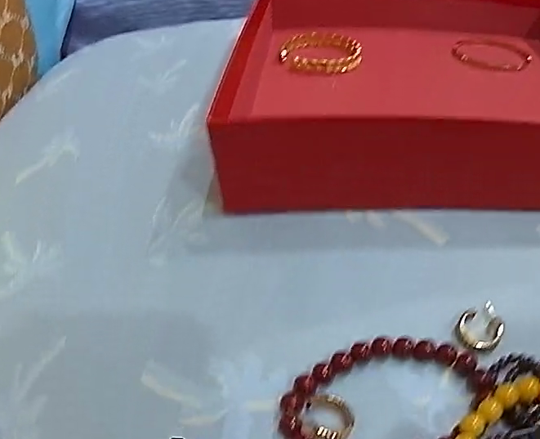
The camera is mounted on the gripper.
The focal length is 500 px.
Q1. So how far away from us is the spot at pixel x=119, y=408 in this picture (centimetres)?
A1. 16 centimetres

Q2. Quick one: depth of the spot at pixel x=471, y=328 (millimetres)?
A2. 172 millimetres

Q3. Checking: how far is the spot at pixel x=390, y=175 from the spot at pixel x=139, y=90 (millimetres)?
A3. 214 millimetres

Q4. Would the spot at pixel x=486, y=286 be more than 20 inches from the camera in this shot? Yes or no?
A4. no

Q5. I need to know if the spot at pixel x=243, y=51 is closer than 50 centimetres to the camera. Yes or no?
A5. yes

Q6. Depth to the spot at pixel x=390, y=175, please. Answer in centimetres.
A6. 21 centimetres

